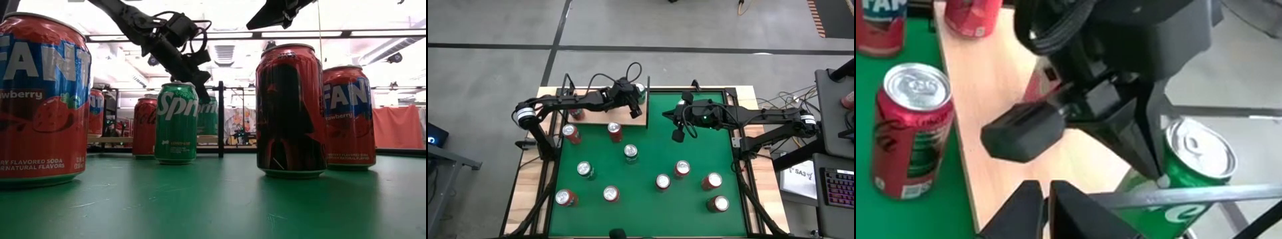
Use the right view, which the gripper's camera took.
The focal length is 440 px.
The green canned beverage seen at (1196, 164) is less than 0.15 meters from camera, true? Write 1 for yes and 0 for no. 0
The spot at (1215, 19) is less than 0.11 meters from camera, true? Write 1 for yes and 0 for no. 0
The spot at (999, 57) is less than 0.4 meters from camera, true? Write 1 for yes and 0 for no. 0
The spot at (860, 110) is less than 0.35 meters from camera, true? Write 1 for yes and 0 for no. 0
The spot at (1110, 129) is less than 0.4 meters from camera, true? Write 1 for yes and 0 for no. 1
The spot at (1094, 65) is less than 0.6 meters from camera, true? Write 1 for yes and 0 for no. 1
